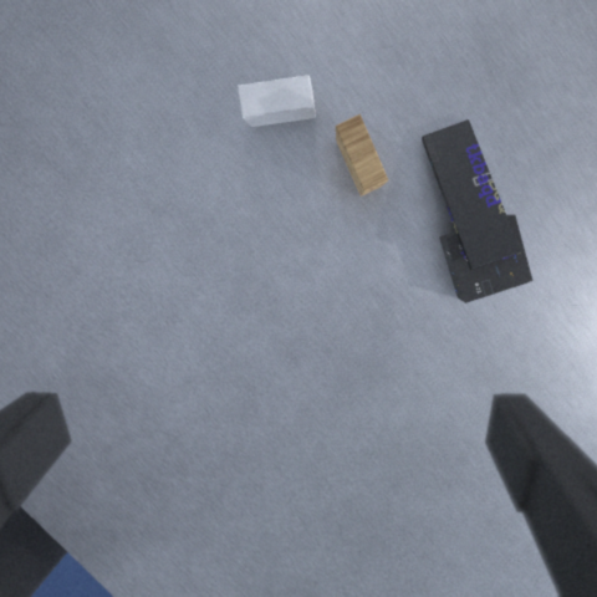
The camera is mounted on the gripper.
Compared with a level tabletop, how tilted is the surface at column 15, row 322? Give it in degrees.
0 degrees
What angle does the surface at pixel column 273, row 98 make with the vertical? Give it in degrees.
90 degrees
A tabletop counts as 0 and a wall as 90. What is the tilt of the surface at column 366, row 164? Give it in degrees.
0 degrees
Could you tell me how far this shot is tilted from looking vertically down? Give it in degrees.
12 degrees
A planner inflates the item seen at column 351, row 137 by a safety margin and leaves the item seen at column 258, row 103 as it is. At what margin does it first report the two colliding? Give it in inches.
1.0 inches
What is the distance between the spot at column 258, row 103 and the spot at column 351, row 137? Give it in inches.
3.2 inches
